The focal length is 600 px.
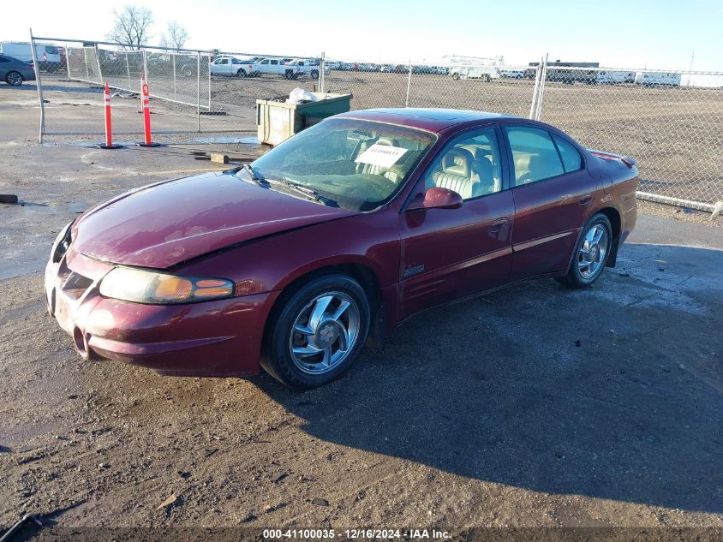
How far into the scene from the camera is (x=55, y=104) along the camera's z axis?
22.1m

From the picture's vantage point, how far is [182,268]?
3099mm

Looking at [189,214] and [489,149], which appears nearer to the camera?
[189,214]

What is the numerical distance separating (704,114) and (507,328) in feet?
92.5

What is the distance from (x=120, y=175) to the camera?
9.93m

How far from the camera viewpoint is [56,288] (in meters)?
3.44

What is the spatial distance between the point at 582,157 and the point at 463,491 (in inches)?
145

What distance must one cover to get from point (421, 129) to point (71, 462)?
3.09 meters

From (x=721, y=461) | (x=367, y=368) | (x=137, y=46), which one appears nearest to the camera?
(x=721, y=461)

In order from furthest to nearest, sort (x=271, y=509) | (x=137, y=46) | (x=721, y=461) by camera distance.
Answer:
(x=137, y=46), (x=721, y=461), (x=271, y=509)

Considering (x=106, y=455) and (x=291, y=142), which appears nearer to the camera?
(x=106, y=455)

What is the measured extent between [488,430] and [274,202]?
6.21 ft

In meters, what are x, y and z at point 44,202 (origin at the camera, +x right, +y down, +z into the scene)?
(-4.19, -0.91, 7.89)

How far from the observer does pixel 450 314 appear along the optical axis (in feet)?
16.2

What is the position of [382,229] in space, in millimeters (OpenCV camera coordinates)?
(132, -265, 3764)

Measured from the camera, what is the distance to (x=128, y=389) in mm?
3587

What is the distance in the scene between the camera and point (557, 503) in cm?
283

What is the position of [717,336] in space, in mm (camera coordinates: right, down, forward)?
(2867, 531, 4807)

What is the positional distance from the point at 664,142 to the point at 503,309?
1546 cm

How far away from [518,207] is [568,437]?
6.37 feet

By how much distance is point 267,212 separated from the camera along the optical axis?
362cm

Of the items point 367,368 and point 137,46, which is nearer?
point 367,368

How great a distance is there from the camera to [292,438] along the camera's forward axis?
10.6 feet
